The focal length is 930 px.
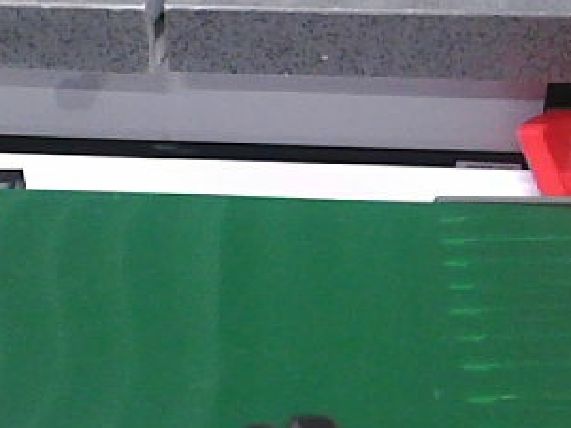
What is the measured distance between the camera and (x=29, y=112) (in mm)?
569

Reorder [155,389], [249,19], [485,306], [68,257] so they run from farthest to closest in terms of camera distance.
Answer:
[249,19] > [68,257] > [485,306] > [155,389]

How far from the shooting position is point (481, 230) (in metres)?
0.353

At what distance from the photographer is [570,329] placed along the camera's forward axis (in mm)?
299

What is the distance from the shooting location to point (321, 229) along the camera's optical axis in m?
0.354

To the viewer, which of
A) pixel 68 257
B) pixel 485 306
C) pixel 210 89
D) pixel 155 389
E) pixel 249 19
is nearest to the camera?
pixel 155 389

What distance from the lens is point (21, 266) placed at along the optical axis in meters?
0.332

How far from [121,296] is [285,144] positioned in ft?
0.871

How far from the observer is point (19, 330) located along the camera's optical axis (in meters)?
0.299

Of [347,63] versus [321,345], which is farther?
[347,63]

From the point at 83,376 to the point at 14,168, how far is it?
26.8cm

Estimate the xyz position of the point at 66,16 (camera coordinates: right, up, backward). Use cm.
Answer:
(-12.1, 10.9, -51.7)

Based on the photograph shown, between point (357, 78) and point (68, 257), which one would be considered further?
point (357, 78)

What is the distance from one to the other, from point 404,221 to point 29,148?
304mm

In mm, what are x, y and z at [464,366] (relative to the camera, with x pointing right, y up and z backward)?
(55, -47, -282)

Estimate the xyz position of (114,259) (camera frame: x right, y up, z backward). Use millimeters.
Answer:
(-62, -16, -336)

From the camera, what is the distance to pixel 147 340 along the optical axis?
29.5 centimetres

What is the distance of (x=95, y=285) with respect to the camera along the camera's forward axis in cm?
32.2

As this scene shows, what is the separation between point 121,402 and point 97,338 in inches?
1.32

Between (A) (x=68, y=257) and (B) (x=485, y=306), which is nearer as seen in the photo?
(B) (x=485, y=306)

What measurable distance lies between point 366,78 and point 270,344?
27.0 cm

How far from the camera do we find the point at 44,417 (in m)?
0.263

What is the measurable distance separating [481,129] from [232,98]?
0.147 metres
